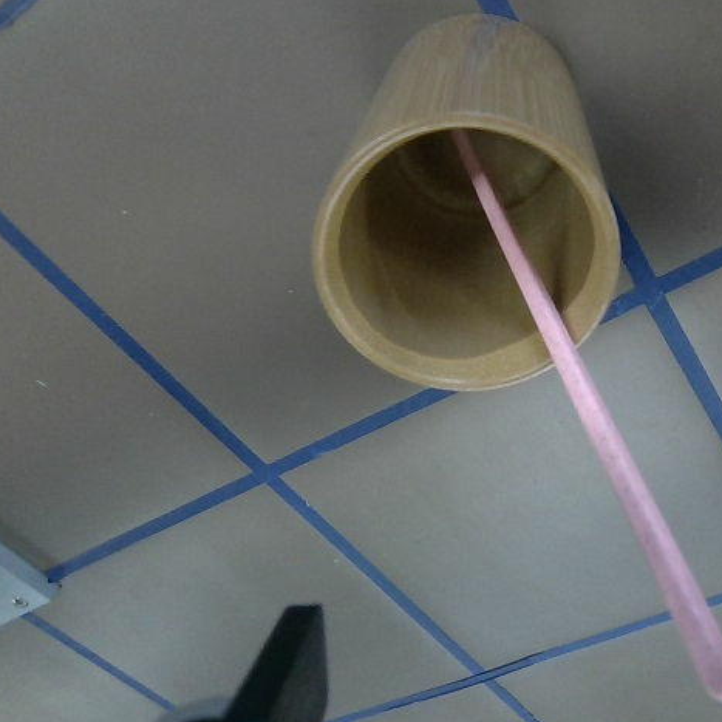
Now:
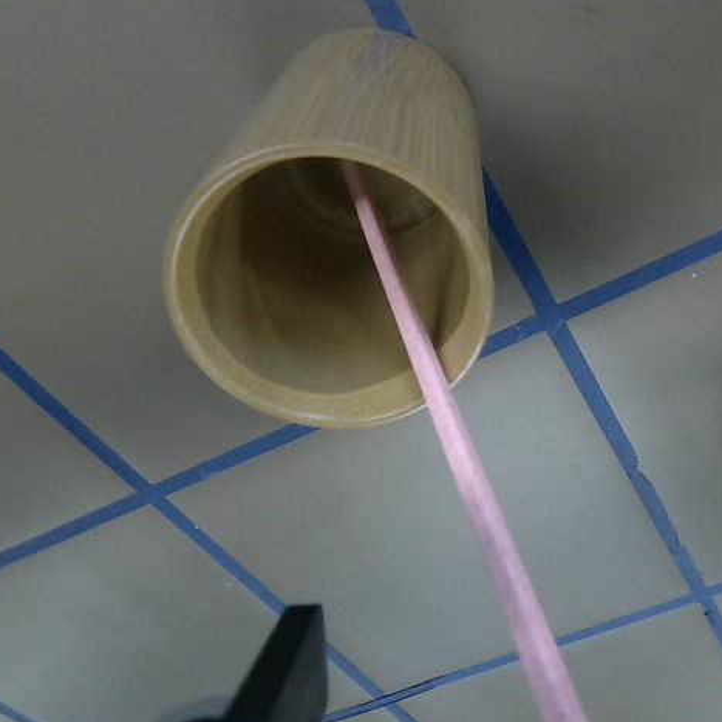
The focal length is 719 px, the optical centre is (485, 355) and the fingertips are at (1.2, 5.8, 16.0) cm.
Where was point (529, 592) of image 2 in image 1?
[667, 534]
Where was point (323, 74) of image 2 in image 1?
[444, 56]
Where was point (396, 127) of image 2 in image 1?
[523, 98]
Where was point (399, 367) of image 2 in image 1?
[521, 332]
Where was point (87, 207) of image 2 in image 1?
[211, 202]
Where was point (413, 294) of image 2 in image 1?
[533, 262]
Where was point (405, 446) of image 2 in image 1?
[507, 422]
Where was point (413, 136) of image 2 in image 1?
[540, 106]
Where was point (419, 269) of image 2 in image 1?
[532, 242]
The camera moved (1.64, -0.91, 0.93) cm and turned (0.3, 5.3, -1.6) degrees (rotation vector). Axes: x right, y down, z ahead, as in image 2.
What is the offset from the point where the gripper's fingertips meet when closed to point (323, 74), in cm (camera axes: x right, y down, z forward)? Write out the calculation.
Match in image 1: (444, 56)
Lens distortion: small
Corrected for the turn = (444, 56) rotated by (-0.3, -5.3, 1.6) degrees = (385, 56)
Disparity in x = 385 - 323 = 62 px
Pixels from centre = 385 - 485 = -100 px
Depth = (focal length * move right - pixels from centre * move ahead) / disparity = (719 * 1.64 - (-100) * 0.93) / 62 = (1179.16 - (-93)) / 62 = 1272.16 / 62 = 20.5 cm
Right of the camera = (x - centre x) * depth / focal length = (323 - 485) * 20.5 / 719 = -4.6 cm
Down from the camera = (y - centre y) * depth / focal length = (74 - 355) * 20.5 / 719 = -8.0 cm
From the fingertips = (right, down, depth) - fingertips = (-4.6, -8.0, 20.5) - (1.2, 5.8, 16.0) = (-5.8, -13.8, 4.5) cm
Is that point where the fingertips would close? no
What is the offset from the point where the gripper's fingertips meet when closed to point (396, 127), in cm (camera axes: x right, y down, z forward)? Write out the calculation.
Match in image 1: (523, 98)
Lens distortion: small
Corrected for the turn = (523, 98) rotated by (-0.3, -5.3, 1.6) degrees = (464, 103)
Disparity in x = 464 - 396 = 68 px
Pixels from centre = 464 - 485 = -21 px
Depth = (focal length * move right - pixels from centre * move ahead) / disparity = (719 * 1.64 - (-21) * 0.93) / 68 = (1179.16 - (-19.53)) / 68 = 1198.69 / 68 = 17.6 cm
Right of the camera = (x - centre x) * depth / focal length = (396 - 485) * 17.6 / 719 = -2.2 cm
Down from the camera = (y - centre y) * depth / focal length = (127 - 355) * 17.6 / 719 = -5.6 cm
From the fingertips = (right, down, depth) - fingertips = (-2.2, -5.6, 17.6) - (1.2, 5.8, 16.0) = (-3.4, -11.4, 1.6) cm
Is that point where the fingertips would close? no
